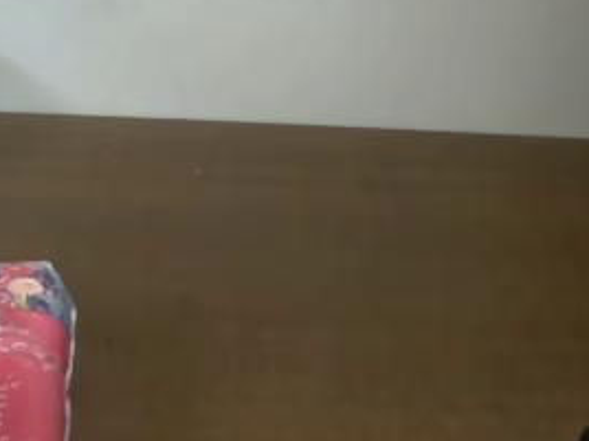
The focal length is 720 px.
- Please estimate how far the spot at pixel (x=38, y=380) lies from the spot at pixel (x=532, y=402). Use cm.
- That's roughly 23.8cm.
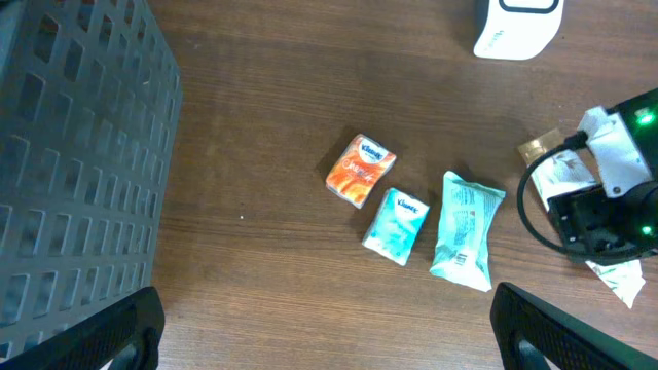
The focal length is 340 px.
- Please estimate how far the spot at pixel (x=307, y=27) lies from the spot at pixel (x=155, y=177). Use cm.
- That's roughly 28.0cm.
